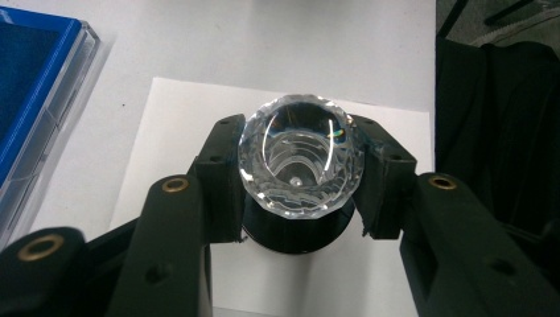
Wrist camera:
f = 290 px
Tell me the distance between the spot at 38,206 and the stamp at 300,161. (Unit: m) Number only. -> 0.126
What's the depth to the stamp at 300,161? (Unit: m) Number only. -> 0.094
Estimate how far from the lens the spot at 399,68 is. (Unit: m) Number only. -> 0.159
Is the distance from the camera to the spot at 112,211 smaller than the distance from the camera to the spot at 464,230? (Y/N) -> N
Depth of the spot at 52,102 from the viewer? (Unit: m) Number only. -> 0.136
